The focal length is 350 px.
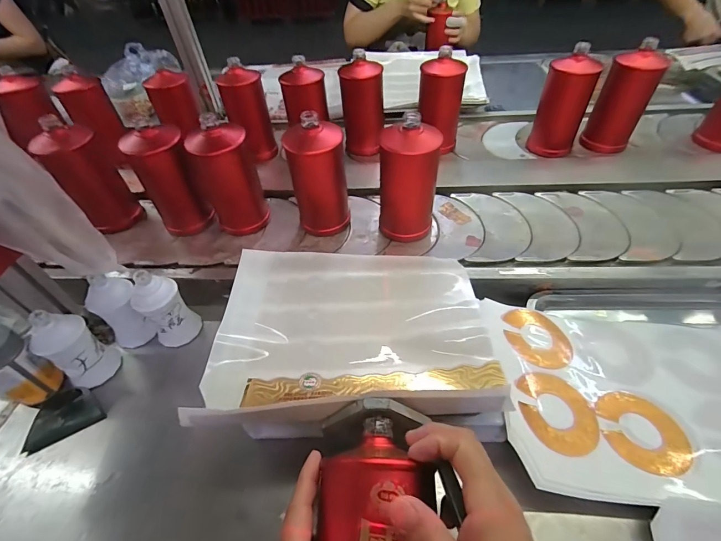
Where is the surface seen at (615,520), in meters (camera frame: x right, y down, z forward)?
(0.235, 0.230, 0.323)

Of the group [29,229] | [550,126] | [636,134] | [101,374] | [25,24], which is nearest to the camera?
[29,229]

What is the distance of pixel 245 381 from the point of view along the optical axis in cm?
38.4

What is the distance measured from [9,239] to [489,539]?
0.489m

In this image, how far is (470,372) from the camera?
37.9 cm

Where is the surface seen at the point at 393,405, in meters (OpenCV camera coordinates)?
(0.027, 0.112, 0.292)

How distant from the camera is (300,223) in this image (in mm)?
622

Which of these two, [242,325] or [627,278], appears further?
[627,278]

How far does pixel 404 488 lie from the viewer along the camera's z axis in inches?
9.32

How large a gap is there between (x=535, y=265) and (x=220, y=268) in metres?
0.491

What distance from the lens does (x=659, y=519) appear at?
0.313 m

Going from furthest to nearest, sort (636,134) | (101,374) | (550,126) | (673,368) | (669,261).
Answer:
(636,134), (550,126), (669,261), (101,374), (673,368)

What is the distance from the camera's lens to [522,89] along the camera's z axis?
98.5 cm

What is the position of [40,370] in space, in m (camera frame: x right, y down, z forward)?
(-0.394, 0.123, 0.431)

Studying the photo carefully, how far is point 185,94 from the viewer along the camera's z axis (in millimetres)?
696

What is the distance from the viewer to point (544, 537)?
326 millimetres

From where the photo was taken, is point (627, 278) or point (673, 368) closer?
point (673, 368)

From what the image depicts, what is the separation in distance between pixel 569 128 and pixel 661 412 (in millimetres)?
543

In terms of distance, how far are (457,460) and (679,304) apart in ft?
1.560

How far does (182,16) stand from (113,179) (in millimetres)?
454

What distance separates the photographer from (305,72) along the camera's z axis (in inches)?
26.30

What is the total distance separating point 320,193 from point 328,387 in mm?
304
